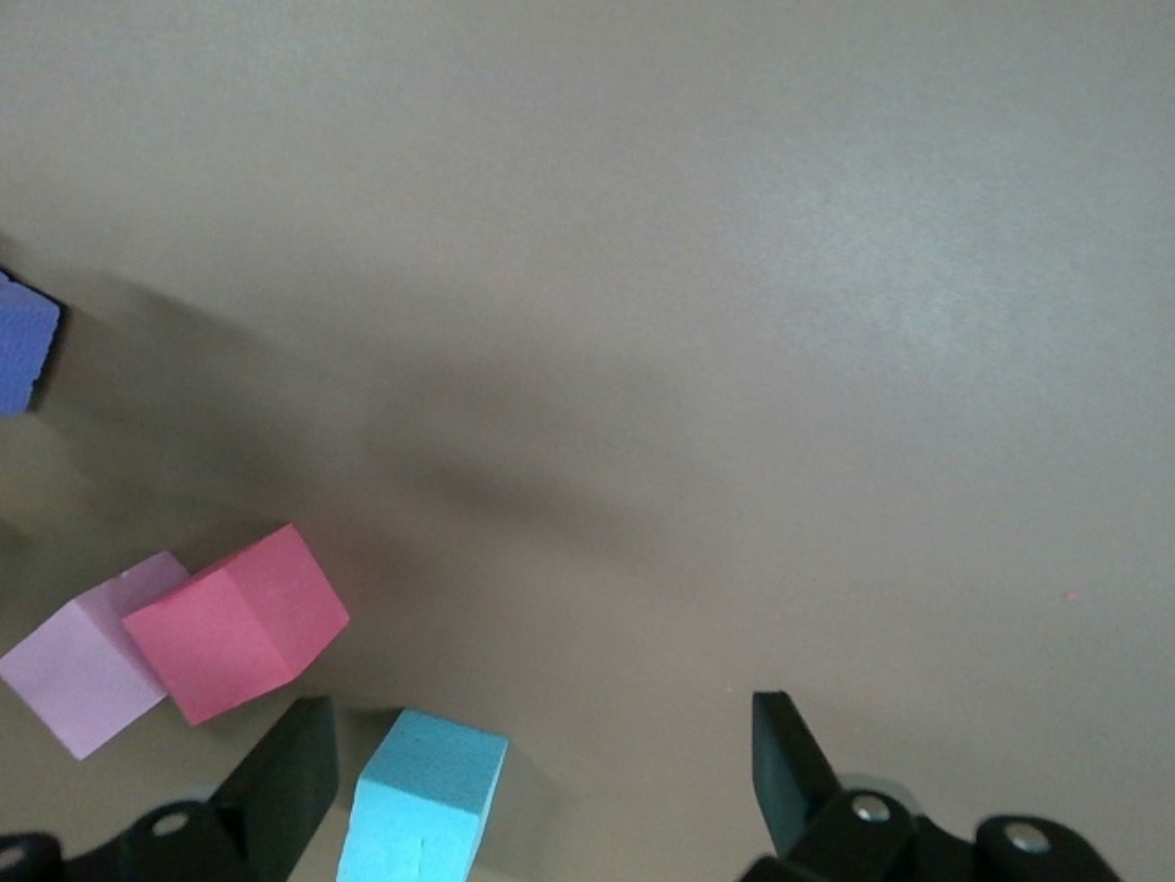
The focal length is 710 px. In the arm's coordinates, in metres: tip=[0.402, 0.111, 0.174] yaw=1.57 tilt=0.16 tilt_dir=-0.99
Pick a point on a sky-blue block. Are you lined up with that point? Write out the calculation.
Sky-blue block: pixel (426, 789)
Spot straight below the gripper: (614, 494)
Gap right in the image ≈ -0.083 m
Gap up in the image ≈ -0.128 m
Image right, in the arm's axes = (cos(yaw), sin(yaw)) = (cos(1.57), sin(1.57)) = (0.001, 1.000)
Image up, in the arm's axes = (-sin(yaw), cos(yaw)) = (-1.000, 0.001)
Move = gap right * image right + gap up * image up = -0.083 * (0.001, 1.000) + (-0.128) * (-1.000, 0.001) = (0.128, -0.083) m
Goal = tip + move = (0.402, 0.111) + (0.128, -0.083) = (0.530, 0.028) m
Distance to move = sqrt(0.128^2 + (-0.083)^2) = 0.153 m
Lined up (within 0.02 m)? 0.153 >= 0.02, so no
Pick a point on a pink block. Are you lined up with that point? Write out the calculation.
Pink block: pixel (250, 620)
Spot straight below the gripper: (614, 494)
Gap right in the image ≈ -0.154 m
Gap up in the image ≈ -0.044 m
Image right, in the arm's axes = (cos(yaw), sin(yaw)) = (cos(1.57), sin(1.57)) = (0.001, 1.000)
Image up, in the arm's axes = (-sin(yaw), cos(yaw)) = (-1.000, 0.001)
Move = gap right * image right + gap up * image up = -0.154 * (0.001, 1.000) + (-0.044) * (-1.000, 0.001) = (0.044, -0.154) m
Goal = tip + move = (0.402, 0.111) + (0.044, -0.154) = (0.446, -0.043) m
Distance to move = sqrt(0.044^2 + (-0.154)^2) = 0.160 m
Lined up (within 0.02 m)? 0.160 >= 0.02, so no
